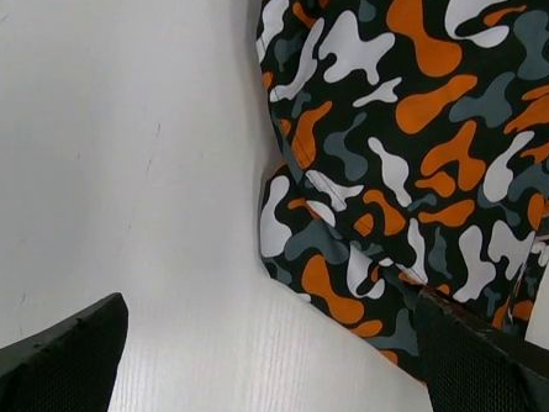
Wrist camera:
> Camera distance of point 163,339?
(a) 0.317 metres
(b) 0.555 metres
(a) 0.317 metres
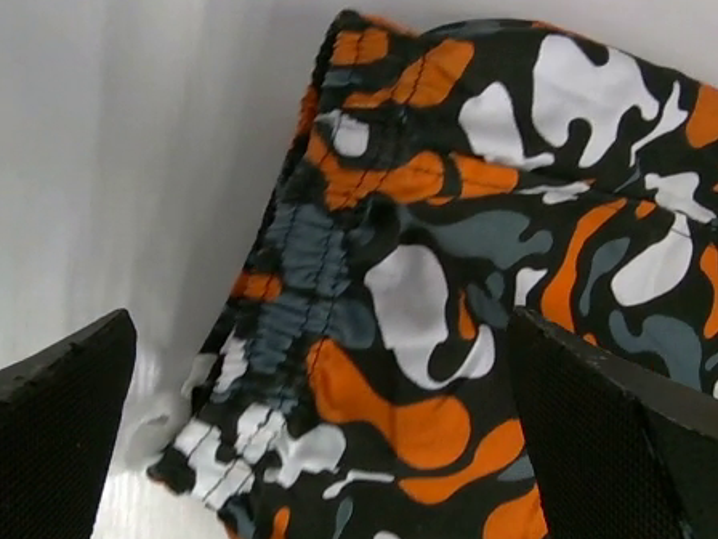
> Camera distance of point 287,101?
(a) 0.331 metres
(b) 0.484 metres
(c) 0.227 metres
(c) 0.227 metres
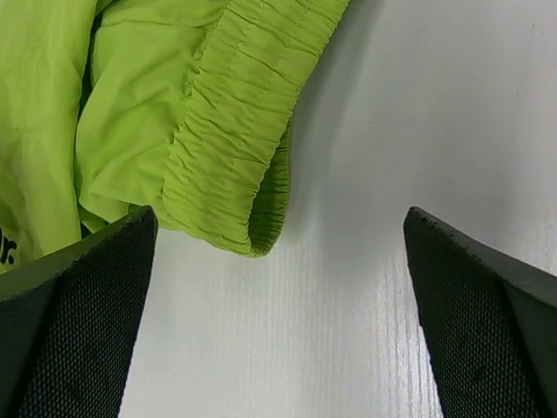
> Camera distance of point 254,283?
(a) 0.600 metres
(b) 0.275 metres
(b) 0.275 metres
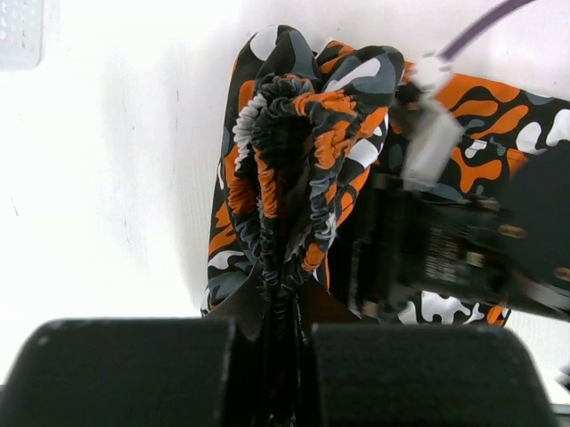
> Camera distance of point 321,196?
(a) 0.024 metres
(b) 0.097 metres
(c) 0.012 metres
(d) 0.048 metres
(b) 0.097 metres
